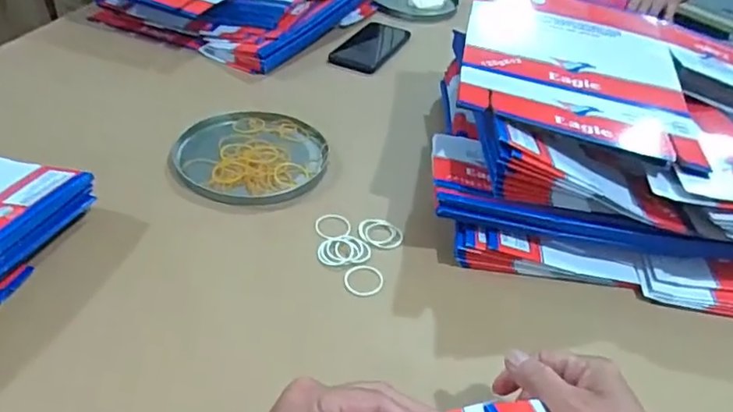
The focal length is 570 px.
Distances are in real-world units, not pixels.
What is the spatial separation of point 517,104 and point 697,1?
1883 millimetres

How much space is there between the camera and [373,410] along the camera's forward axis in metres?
0.31

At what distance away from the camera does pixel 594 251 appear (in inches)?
21.94

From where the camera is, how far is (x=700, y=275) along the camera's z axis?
53.3 cm

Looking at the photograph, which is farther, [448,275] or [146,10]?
[146,10]

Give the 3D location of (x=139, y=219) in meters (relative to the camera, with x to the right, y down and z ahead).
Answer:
(-0.217, 0.013, 0.546)

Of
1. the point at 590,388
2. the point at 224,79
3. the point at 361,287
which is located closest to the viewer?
the point at 590,388

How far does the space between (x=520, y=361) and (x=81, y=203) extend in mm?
404

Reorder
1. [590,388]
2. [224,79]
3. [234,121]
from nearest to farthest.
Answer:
[590,388] < [234,121] < [224,79]

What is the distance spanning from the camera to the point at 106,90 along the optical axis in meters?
0.77

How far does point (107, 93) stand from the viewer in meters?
0.77

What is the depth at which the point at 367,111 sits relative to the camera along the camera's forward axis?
0.75 m

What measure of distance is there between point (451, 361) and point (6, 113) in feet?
2.08

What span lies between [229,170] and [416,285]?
0.24m

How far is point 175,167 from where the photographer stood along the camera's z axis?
24.15 inches

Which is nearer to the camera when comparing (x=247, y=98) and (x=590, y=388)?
(x=590, y=388)

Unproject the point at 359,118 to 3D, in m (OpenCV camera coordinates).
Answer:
(-0.010, -0.113, 0.735)

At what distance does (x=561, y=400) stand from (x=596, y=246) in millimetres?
251

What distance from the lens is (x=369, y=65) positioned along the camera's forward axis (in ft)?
2.78

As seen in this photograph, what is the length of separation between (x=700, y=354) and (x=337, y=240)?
0.34 meters

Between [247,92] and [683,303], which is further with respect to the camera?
[247,92]

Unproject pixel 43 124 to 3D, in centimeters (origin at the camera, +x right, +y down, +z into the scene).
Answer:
(-41.2, -10.4, 72.9)

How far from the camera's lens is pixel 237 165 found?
623 mm
